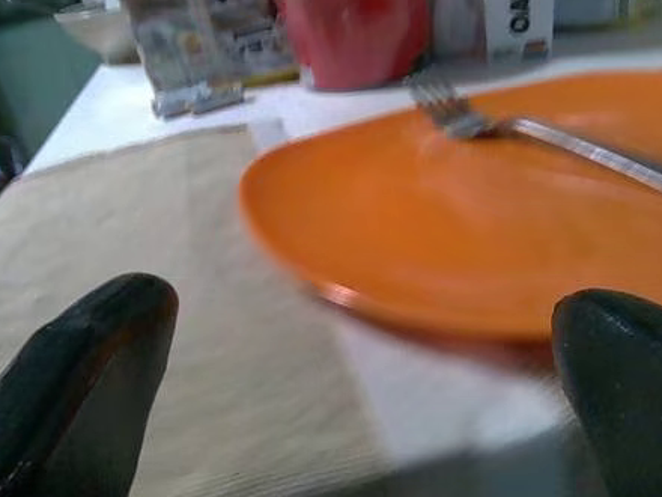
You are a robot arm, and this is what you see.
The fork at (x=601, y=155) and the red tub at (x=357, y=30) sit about 22.5 centimetres from each other.
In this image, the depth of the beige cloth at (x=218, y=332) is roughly 21.2 centimetres.
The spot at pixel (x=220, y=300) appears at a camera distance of 23.0 centimetres.
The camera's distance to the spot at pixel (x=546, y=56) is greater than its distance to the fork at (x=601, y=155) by 18.4 centimetres.
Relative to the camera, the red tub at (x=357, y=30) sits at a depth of 43.0 centimetres.
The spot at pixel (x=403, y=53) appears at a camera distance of 44.6 centimetres.
